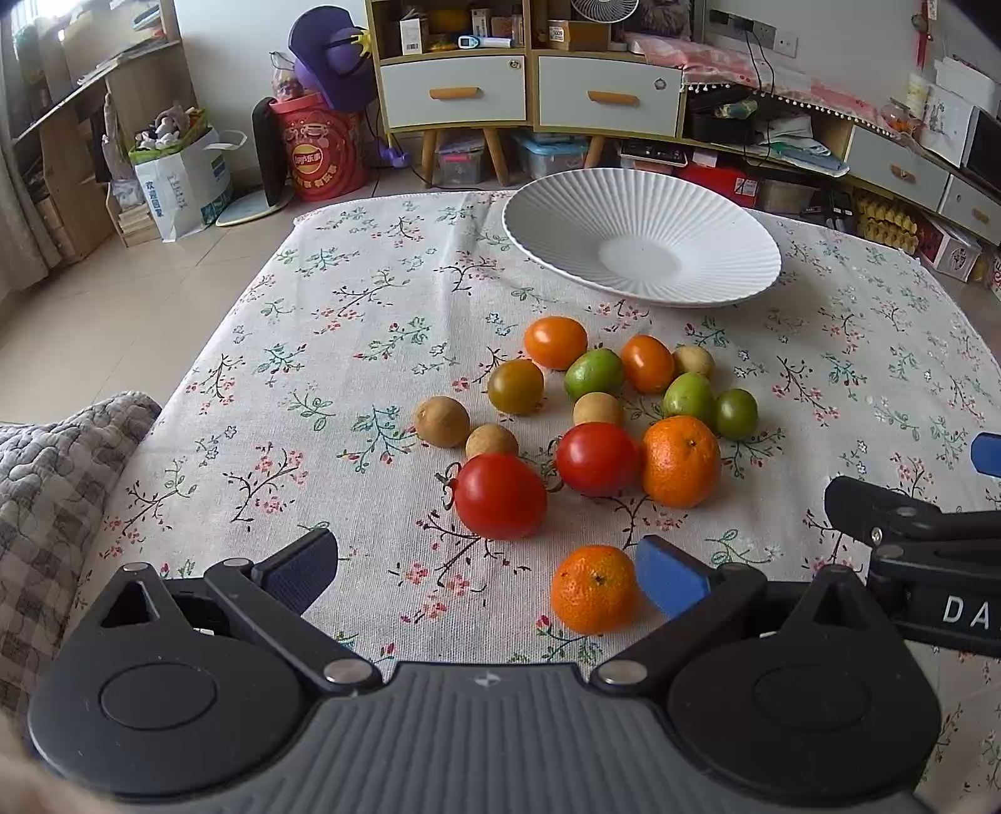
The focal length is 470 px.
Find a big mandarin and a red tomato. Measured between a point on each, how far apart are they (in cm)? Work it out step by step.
Big mandarin: at (682, 468), depth: about 18.9 cm
Red tomato: at (498, 493), depth: about 18.7 cm
Difference in the image plane: about 8.0 cm
Depth difference = 18.9 - 18.7 = 0.2 cm
Straight-line distance = sqrt(difference in the image plane^2 + depth difference^2) = sqrt(8.0^2 + 0.2^2) = 8.0 cm
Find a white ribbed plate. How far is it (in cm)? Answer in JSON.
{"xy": [658, 238], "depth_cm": 34.4}
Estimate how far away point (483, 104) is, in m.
0.952
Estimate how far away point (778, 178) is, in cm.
98.0
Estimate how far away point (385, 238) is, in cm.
38.6
